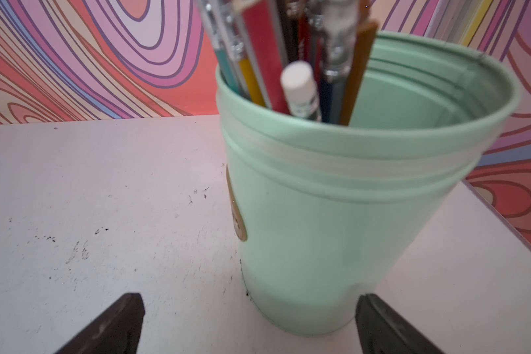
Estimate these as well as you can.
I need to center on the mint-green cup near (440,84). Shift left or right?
right
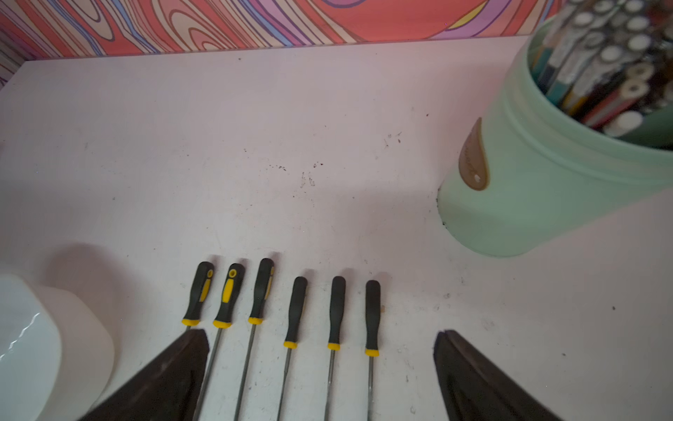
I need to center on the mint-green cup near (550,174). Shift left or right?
right
